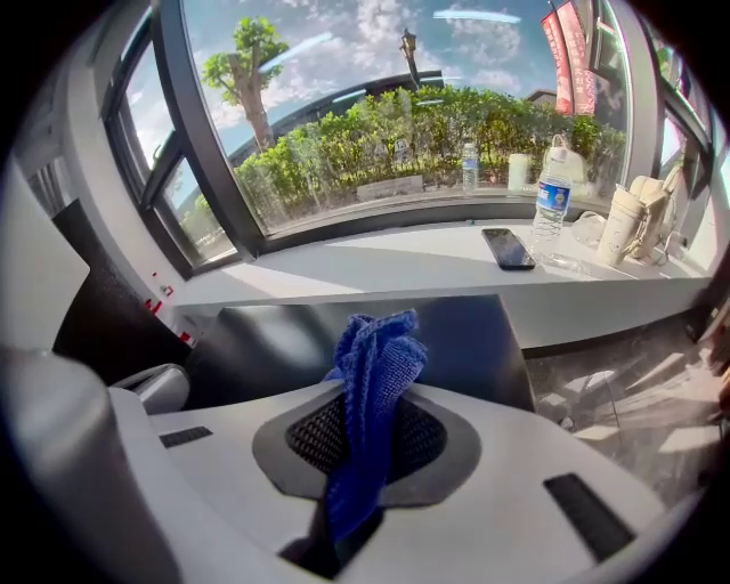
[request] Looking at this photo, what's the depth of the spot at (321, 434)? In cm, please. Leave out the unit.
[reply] 6.9
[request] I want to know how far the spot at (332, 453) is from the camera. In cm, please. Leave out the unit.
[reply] 7.3
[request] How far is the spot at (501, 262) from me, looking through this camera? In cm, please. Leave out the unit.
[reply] 30.0
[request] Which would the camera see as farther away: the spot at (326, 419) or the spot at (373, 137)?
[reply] spot at (373, 137)
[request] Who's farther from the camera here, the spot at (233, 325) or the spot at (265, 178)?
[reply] spot at (265, 178)
